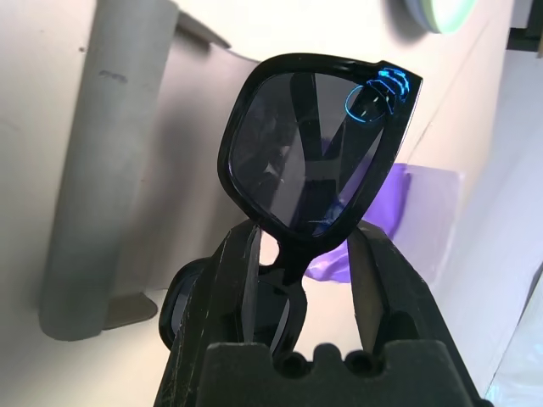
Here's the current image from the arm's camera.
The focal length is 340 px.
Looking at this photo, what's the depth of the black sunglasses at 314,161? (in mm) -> 107 mm
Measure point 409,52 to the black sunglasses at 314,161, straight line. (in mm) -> 317 mm
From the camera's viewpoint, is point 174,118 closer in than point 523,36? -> Yes
